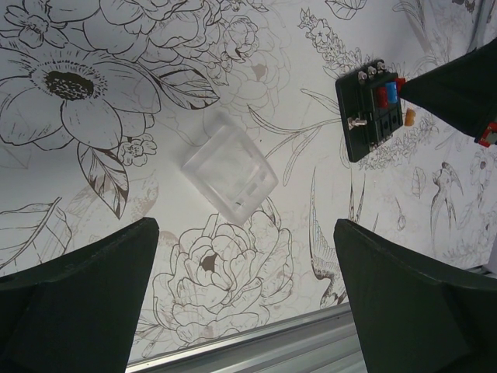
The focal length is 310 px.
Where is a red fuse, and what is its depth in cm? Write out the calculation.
Position in the image: (382, 97)
Edges: (380, 87), (382, 107)
Size in the image = √((382 − 380)² + (107 − 87)²) = 20 px
Real size ≈ 1.9 cm
Distance = focal length × real size / size in the image = 310 × 1.9 / 20 = 29.4 cm
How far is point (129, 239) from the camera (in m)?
0.115
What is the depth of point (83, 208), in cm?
18.2
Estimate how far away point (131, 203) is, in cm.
19.8
